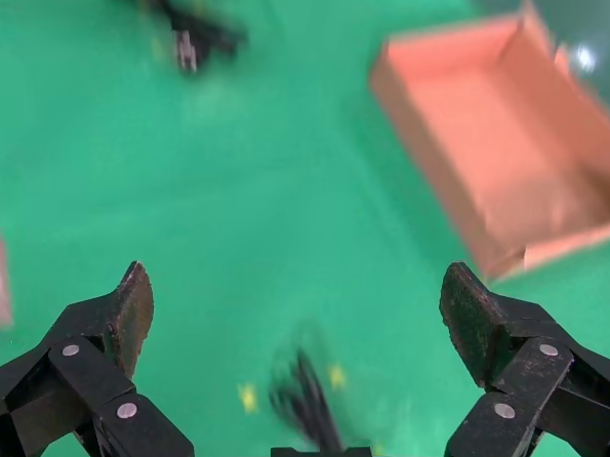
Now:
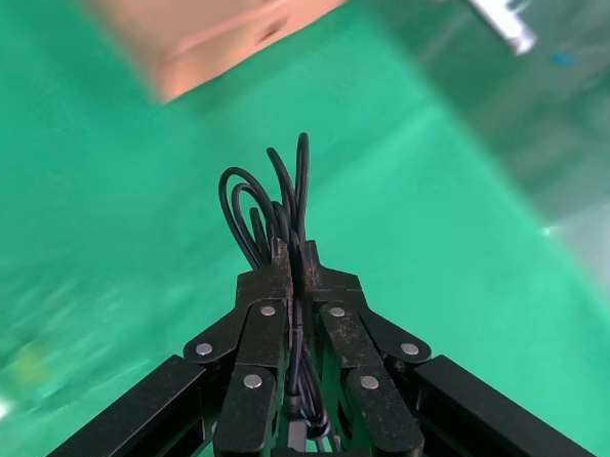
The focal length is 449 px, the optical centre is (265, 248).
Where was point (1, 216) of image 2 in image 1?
[364, 337]
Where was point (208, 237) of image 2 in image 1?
hidden
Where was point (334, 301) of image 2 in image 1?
on the gripper
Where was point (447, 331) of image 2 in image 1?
out of view
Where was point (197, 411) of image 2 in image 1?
on the gripper
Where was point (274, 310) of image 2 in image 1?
on the gripper
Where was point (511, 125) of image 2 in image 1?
out of view
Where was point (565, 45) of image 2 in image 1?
out of view
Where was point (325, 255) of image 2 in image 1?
hidden
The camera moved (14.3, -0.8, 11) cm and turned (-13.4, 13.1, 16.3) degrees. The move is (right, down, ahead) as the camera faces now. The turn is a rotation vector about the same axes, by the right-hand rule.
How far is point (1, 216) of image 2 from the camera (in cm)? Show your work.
Same point in image 1: (364, 337)
Lens distortion: small
Without the rotation = (364, 337) rotated by (13.4, -13.1, -16.3) degrees = (266, 215)
Parallax in x = 266 − 1 = 265 px
Pixels from centre = 266 − 265 = 1 px
Depth = (focal length × move right − pixels from centre × move ahead) ÷ parallax = (449 × 14.3 − 1 × 11) ÷ 265 = (6420.7 − 11) ÷ 265 = 6409.7 ÷ 265 = 24.2 cm
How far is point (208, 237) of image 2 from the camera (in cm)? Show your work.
Same point in image 1: hidden, so can't triangulate
Estimated depth ≈ 26.6 cm
